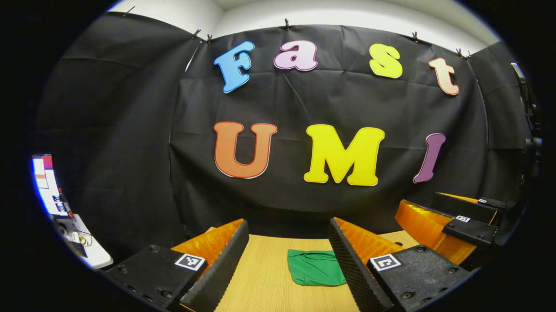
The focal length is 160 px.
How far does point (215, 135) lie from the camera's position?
0.657 meters

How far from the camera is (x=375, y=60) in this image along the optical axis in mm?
475

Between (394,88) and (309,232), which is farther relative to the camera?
(309,232)

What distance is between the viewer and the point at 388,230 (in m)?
0.572

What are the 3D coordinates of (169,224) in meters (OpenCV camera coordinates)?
(-0.596, 0.423, 0.603)

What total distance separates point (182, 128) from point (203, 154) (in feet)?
0.615

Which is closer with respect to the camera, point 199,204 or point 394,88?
point 394,88

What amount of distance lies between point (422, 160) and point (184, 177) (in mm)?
1179

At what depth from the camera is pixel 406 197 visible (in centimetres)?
53.5

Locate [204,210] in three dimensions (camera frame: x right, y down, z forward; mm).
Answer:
(-391, 325, 706)

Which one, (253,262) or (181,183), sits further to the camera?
(181,183)

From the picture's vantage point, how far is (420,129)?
483mm

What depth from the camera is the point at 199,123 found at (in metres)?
0.652

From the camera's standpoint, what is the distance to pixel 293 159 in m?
0.617

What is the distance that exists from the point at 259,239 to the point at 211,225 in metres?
0.308

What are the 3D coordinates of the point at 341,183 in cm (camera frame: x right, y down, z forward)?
(26.3, 13.2, 60.0)

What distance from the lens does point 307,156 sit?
1.998ft

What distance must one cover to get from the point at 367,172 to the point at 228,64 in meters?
0.877

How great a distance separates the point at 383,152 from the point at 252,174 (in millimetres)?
572

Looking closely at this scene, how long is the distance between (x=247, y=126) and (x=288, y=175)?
29.0 centimetres

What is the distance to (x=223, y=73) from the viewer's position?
24.87 inches
